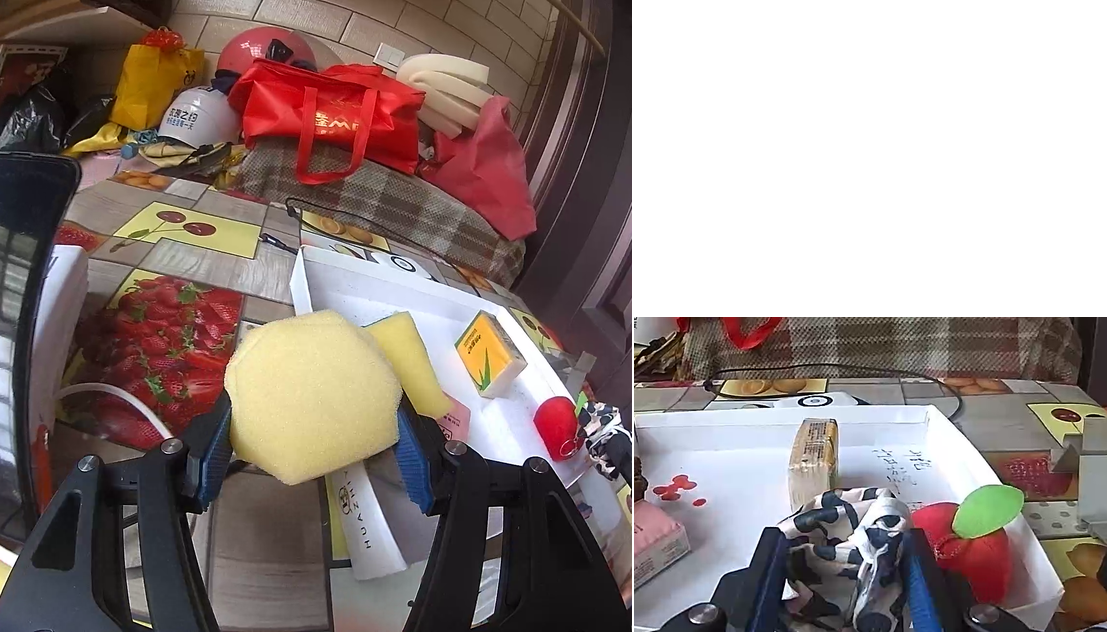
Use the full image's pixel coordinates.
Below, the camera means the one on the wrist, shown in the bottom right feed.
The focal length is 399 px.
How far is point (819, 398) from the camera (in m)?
0.48
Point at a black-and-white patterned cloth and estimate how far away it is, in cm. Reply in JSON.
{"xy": [848, 567], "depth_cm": 11.2}
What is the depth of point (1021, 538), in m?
0.20
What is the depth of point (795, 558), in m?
0.11
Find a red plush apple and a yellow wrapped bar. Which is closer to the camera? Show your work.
Red plush apple: pixel (970, 548), depth ~ 17.9 cm
Yellow wrapped bar: pixel (812, 460), depth ~ 24.4 cm
Compare the depths: 17.9 < 24.4
Closer to the camera: red plush apple
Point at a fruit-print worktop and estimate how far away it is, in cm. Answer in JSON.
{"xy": [1061, 412], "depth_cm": 44.9}
